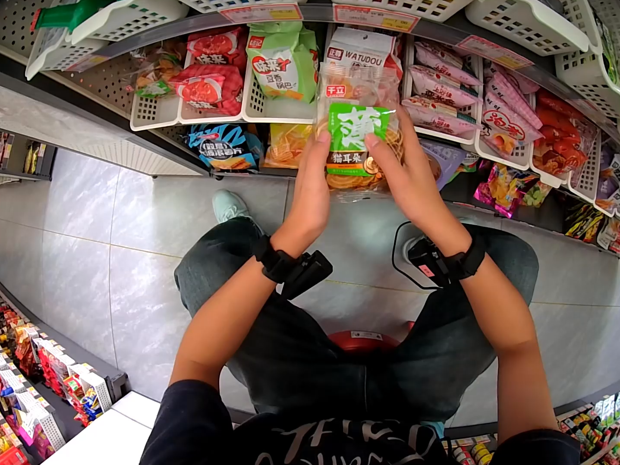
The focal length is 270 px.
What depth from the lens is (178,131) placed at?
592mm

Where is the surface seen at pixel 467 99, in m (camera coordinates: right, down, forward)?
(0.230, -0.207, 0.310)

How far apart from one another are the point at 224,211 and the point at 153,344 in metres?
0.699

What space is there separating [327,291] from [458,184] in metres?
0.551

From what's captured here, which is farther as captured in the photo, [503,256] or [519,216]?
[519,216]

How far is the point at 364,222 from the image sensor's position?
0.907 meters

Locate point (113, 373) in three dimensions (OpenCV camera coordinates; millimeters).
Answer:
(-991, 654, 896)

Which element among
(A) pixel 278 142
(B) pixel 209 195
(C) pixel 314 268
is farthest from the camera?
(B) pixel 209 195

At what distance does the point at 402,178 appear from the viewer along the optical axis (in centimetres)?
24.8

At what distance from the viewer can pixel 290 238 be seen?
0.281 m

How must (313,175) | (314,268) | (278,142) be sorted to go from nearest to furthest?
(313,175)
(314,268)
(278,142)

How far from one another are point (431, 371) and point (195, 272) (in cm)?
40.8

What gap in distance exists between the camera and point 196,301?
1.122 ft

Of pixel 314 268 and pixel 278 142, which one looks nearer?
pixel 314 268

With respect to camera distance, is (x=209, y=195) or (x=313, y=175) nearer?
(x=313, y=175)

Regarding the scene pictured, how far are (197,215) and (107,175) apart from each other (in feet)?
1.976

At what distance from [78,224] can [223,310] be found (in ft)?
4.377

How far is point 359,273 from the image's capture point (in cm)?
87.7

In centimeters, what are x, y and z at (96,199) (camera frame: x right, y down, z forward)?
(-104.3, -18.9, 98.0)

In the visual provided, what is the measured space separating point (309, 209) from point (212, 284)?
18.1cm

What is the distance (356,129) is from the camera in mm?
253

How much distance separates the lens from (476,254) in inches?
10.05

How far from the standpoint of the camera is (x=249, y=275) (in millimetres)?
292
